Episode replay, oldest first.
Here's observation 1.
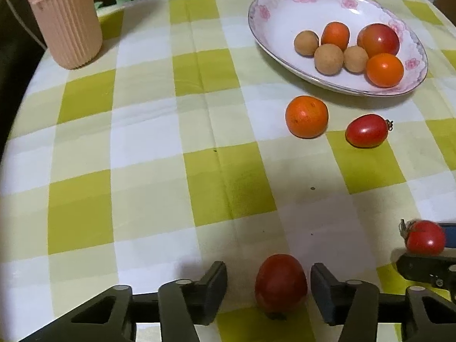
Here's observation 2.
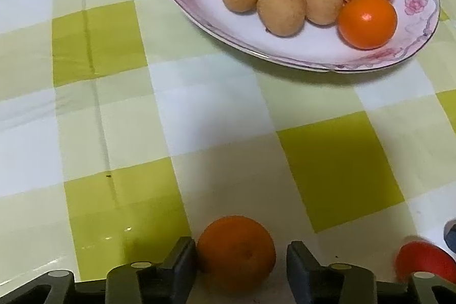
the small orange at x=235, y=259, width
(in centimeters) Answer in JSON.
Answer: {"value_cm": 3}
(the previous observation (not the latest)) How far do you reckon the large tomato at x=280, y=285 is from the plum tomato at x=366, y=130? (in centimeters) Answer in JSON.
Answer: {"value_cm": 13}
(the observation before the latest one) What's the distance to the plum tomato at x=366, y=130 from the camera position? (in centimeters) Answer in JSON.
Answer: {"value_cm": 21}
